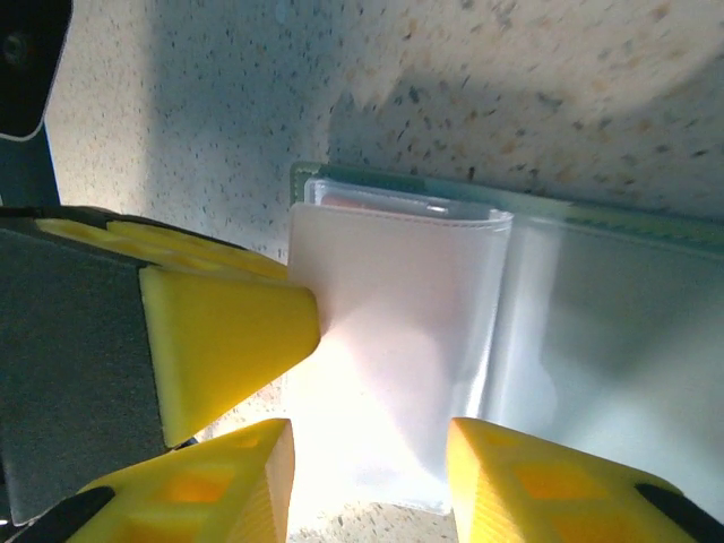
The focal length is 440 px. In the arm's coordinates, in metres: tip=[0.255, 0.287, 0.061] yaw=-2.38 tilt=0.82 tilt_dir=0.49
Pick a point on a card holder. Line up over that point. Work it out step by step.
Card holder: pixel (405, 285)
Spot straight below the gripper: (454, 389)
Offset right in the image ≈ -0.010 m
Offset up in the image ≈ 0.027 m
Image right, in the arm's axes = (cos(yaw), sin(yaw)) = (cos(-2.38), sin(-2.38)) = (-0.724, -0.690)
Image up, in the arm's axes = (-sin(yaw), cos(yaw)) = (0.690, -0.724)
Move = offset right × image right + offset up × image up = -0.010 × (-0.724, -0.690) + 0.027 × (0.690, -0.724) = (0.026, -0.013) m
New position = tip + move = (0.255, 0.287) + (0.026, -0.013) = (0.281, 0.274) m
Length of the move = √(0.026² + (-0.013)²) = 0.029 m
Lined up already (within 0.02 m)? 0.029 ≥ 0.02, so no
